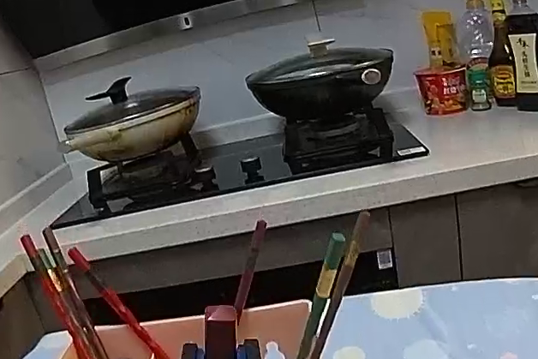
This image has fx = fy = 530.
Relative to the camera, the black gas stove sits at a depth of 115.7 cm.
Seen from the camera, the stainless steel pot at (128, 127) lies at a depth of 106.9 cm.
